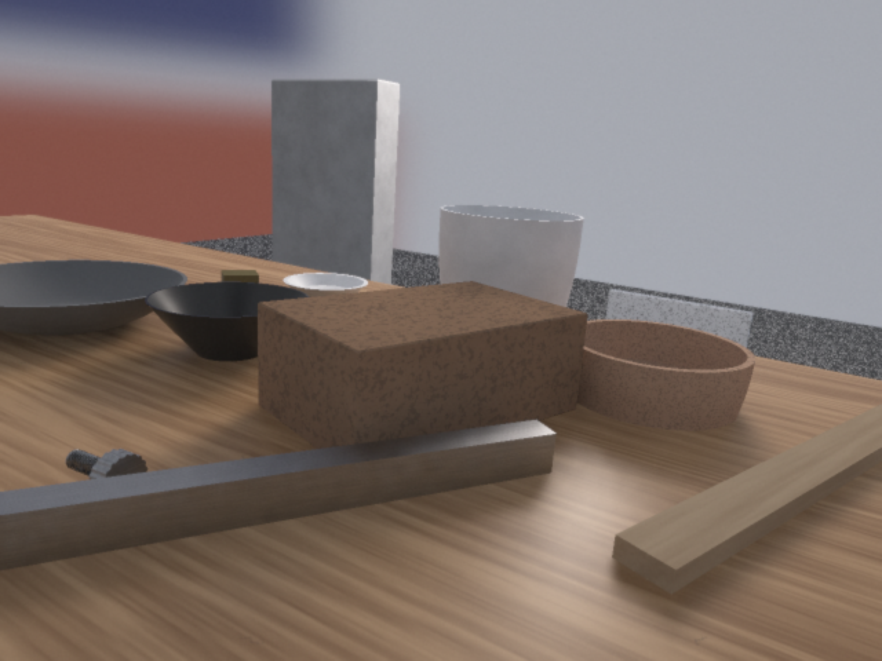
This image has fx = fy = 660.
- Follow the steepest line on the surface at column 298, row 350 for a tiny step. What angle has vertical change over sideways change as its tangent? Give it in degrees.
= 90
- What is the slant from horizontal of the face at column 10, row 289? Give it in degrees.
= 36
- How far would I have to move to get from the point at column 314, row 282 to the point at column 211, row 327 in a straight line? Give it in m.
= 0.251
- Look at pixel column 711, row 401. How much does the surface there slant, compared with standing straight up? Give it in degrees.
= 5
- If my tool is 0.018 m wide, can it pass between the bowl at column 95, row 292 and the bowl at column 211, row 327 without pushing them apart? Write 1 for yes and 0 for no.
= 0
